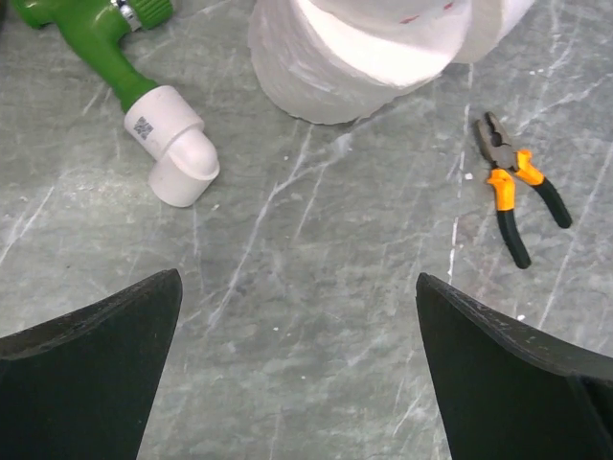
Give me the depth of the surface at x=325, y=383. ~12.6 inches.
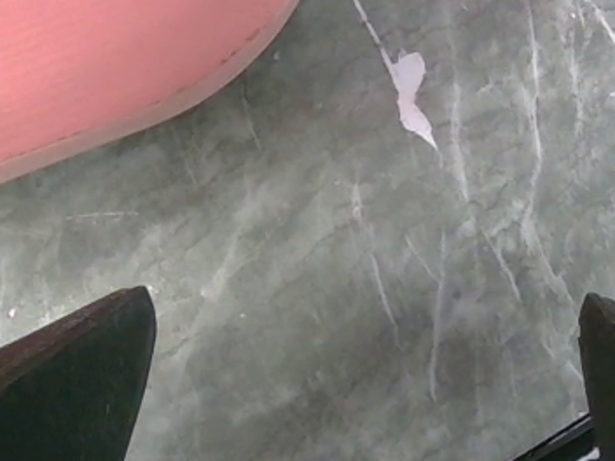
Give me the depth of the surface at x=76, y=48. ~8.5 inches.
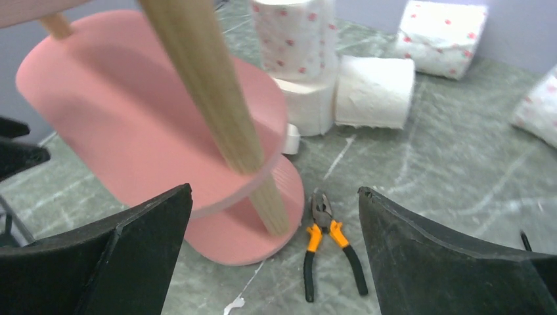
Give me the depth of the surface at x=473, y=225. ~14.4 inches.
